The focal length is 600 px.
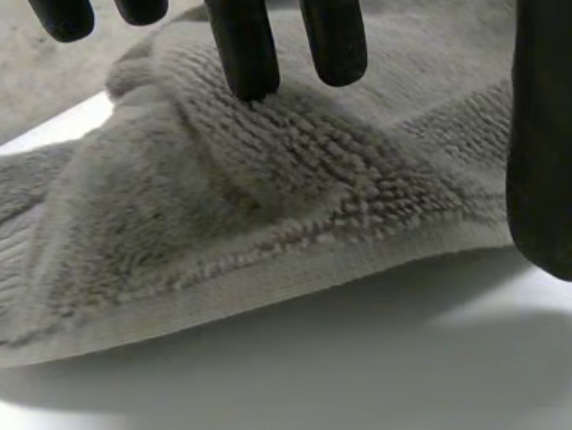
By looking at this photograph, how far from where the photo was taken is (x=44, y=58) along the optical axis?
2.168ft

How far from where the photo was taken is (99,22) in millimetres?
699

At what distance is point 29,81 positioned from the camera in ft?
2.14

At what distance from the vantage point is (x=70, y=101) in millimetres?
682

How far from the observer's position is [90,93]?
69.7 cm

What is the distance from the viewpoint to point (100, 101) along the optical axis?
0.66 metres
